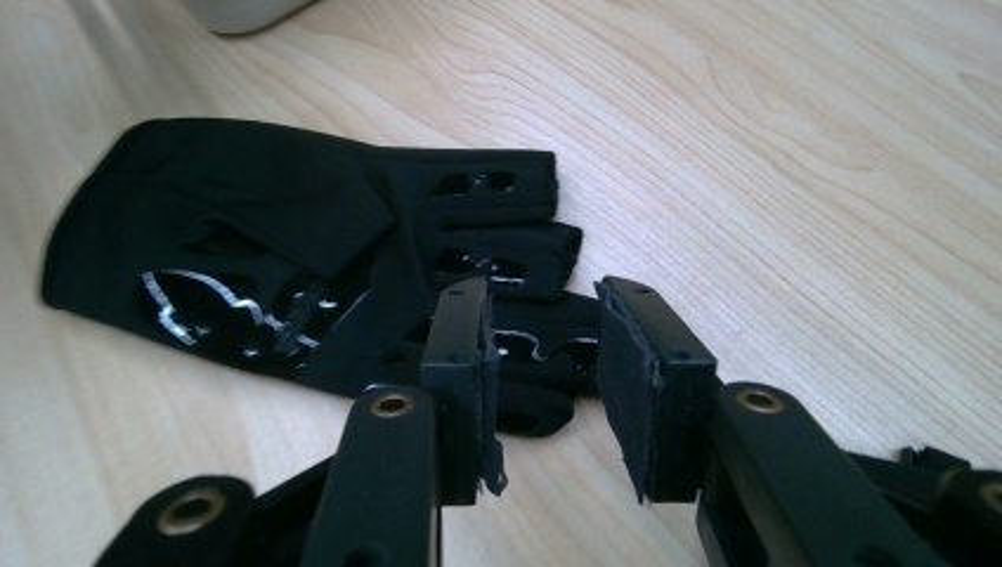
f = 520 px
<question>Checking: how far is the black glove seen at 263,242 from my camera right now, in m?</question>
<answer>Relative to the camera, the black glove seen at 263,242 sits at a depth of 0.180 m.</answer>
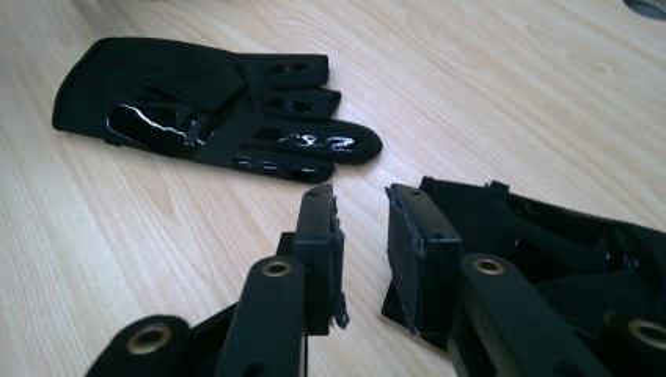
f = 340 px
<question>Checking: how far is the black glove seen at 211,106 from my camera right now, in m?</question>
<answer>Relative to the camera, the black glove seen at 211,106 sits at a depth of 0.226 m.</answer>
